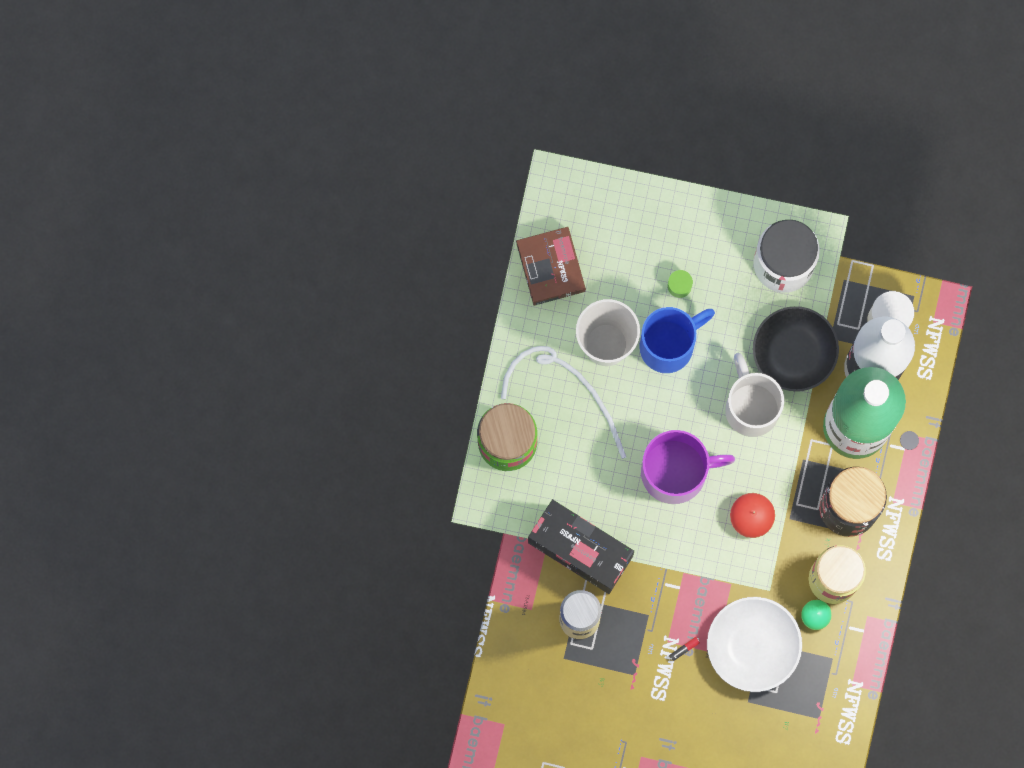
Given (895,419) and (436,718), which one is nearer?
(895,419)

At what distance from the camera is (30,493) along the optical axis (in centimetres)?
580.9

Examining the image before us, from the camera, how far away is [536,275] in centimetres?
514.8

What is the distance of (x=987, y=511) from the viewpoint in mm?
5797

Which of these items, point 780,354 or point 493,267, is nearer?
point 780,354

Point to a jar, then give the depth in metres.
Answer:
(853, 501), 4.983 metres

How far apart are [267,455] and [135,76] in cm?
62.0

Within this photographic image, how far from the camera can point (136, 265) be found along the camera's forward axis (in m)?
5.860

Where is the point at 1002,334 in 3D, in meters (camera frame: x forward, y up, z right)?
(5.836, 0.075, 0.741)

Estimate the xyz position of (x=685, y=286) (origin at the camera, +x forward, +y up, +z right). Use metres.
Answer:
(5.142, 0.130, 0.231)

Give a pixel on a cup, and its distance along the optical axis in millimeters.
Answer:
[607, 331], 5161 millimeters

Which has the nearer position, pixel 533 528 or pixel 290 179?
pixel 533 528

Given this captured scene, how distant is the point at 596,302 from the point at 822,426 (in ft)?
1.167

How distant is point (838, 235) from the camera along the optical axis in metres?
5.182

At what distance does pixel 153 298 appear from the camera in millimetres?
5852

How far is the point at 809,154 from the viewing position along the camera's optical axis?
587.9cm

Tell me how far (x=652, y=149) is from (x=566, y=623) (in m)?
1.133

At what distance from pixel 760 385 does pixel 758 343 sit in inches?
2.20

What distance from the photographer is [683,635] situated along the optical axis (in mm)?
5104
